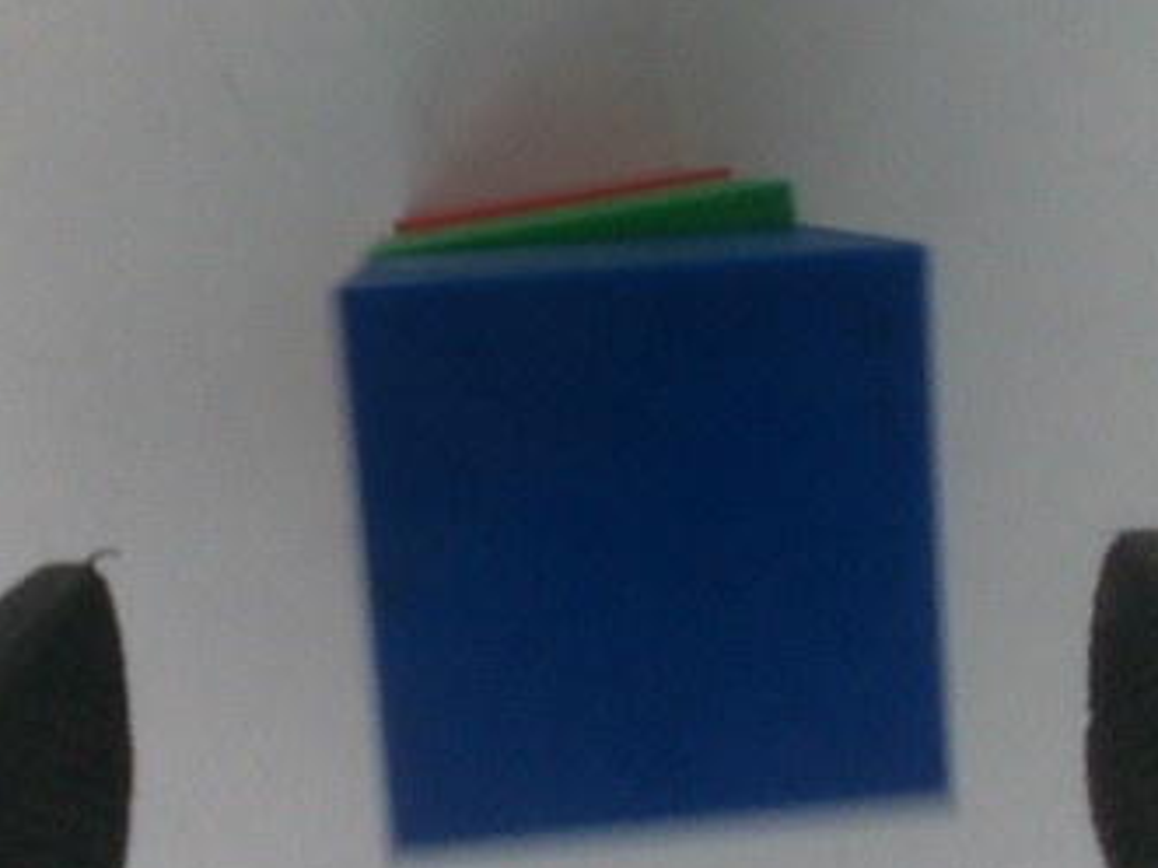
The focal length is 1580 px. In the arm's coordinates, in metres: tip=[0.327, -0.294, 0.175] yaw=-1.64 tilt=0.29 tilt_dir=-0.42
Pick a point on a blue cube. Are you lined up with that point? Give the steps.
Blue cube: pixel (645, 400)
Spot straight below the gripper: (563, 552)
Gap right in the image ≈ 0.008 m
Gap up in the image ≈ 0.015 m
Image right, in the arm's axes = (cos(yaw), sin(yaw)) = (cos(-1.64), sin(-1.64)) = (-0.069, -0.998)
Image up, in the arm's axes = (-sin(yaw), cos(yaw)) = (0.998, -0.069)
Move = gap right · image right + gap up · image up = 0.008 · (-0.069, -0.998) + 0.015 · (0.998, -0.069) = (0.014, -0.009) m
Goal = tip + move = (0.327, -0.294) + (0.014, -0.009) = (0.341, -0.303) m
Distance to move = √(0.014² + (-0.009)²) = 0.017 m
Lined up (within 0.02 m)? 0.017 < 0.02, so yes
